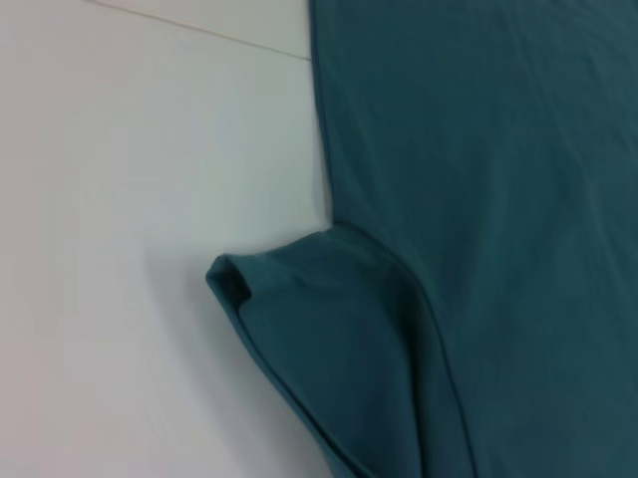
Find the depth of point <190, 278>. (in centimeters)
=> Depth: 22.9 centimeters.
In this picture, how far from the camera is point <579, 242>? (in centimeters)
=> 33.1 centimeters.
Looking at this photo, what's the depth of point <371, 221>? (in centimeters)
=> Its depth is about 28.1 centimeters.
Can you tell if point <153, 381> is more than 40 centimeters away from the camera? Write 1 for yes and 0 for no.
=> 0
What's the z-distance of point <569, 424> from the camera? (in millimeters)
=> It's roughly 256 millimeters from the lens.
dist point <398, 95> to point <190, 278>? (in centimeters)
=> Straight line: 18.1 centimeters.
